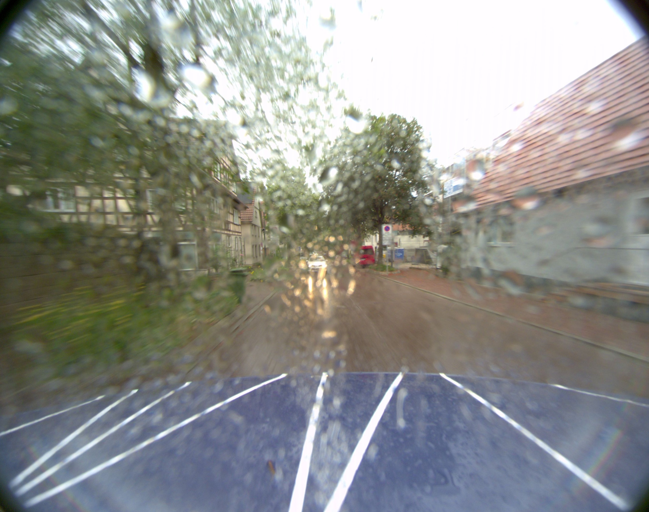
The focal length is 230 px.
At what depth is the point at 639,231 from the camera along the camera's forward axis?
224 inches

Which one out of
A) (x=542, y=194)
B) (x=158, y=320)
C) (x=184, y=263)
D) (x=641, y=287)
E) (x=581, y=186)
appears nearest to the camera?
(x=158, y=320)

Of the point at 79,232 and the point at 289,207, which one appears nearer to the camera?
the point at 79,232

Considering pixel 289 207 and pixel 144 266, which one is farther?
pixel 289 207

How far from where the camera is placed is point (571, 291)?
5907 millimetres

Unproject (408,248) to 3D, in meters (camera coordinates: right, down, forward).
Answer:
(12.29, -1.50, 33.97)

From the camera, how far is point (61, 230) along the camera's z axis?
5.29 m

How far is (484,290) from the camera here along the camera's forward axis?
29.5 feet

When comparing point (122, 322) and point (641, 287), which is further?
point (641, 287)

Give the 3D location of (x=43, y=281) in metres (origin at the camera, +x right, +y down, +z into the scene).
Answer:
(-5.67, 0.47, 4.58)

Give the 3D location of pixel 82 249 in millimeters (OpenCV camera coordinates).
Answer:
(-5649, -218, 5295)

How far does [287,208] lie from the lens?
970 inches

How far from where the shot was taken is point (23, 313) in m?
4.27

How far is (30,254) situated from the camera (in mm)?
4373

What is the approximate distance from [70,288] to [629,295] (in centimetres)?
1138

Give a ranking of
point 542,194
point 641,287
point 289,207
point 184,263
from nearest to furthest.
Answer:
point 641,287
point 542,194
point 184,263
point 289,207

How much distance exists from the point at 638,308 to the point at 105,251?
11532 millimetres

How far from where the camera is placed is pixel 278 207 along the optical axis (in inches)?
948

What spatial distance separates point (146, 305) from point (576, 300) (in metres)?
11.2

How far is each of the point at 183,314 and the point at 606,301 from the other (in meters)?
8.55

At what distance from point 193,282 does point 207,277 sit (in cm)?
105

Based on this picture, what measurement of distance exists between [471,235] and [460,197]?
1791cm

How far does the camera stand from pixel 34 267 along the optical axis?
4452 millimetres
